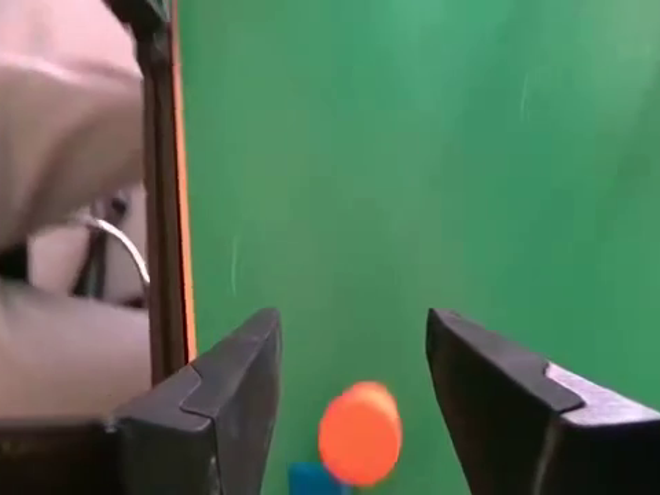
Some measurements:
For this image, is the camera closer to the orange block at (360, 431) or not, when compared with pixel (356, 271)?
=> Yes.
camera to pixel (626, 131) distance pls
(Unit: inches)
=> 9.2 in.
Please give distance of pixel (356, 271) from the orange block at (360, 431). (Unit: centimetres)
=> 9.3 cm.
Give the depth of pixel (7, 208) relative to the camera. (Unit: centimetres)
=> 32.7 cm.
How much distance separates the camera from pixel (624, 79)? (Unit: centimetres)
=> 24.1 cm.
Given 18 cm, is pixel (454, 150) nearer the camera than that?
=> No.
